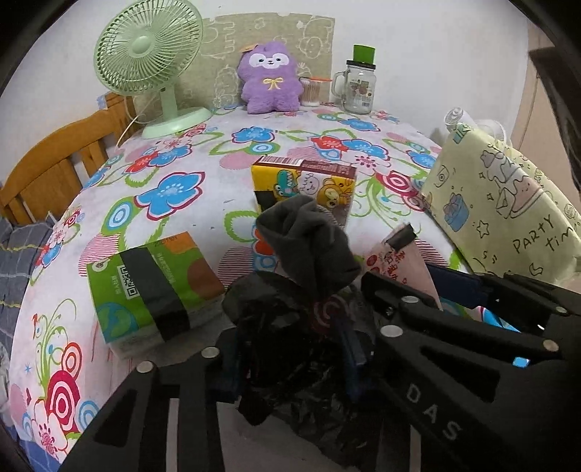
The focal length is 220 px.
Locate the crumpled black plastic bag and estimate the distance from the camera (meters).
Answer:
[291, 338], 0.080 meters

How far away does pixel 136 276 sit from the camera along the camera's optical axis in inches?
3.73

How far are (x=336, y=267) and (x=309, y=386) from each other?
0.056 m

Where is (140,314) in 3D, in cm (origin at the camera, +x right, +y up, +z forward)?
(-7.1, -2.8, 8.4)

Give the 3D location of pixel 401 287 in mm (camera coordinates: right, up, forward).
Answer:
(51, -16, 96)

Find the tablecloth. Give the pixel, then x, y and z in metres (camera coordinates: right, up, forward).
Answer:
[182, 214], at (-0.102, 0.036, 0.186)

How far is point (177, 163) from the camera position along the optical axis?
0.260 metres

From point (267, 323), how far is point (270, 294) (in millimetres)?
11

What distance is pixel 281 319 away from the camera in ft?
0.255

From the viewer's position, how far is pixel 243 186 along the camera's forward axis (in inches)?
8.43

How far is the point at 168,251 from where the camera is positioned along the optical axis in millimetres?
115

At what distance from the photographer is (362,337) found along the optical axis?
0.085 meters

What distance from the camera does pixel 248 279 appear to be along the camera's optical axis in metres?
0.087

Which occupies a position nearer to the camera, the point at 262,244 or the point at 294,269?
the point at 294,269

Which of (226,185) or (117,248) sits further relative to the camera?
(226,185)

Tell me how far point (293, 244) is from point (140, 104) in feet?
2.156

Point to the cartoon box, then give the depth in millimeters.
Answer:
[303,182], 145 millimeters

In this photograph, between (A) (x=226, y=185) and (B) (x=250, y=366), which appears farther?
(A) (x=226, y=185)

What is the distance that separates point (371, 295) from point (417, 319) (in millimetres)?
49

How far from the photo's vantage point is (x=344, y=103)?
17.48 inches
